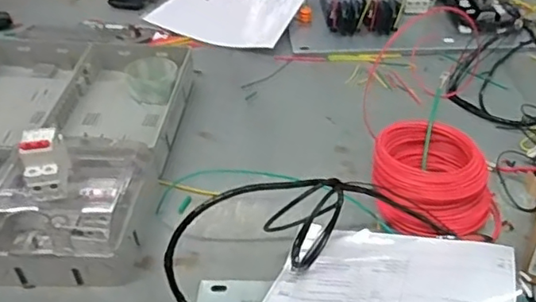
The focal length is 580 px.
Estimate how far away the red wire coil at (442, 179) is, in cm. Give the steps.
Edge pixels: (371, 178), (489, 178)
True size ≈ 17.8 cm
Apparent size = 489 - 371 = 118 px
Distance = focal length * true size / apparent size = 580 * 17.8 / 118 = 87.5 cm
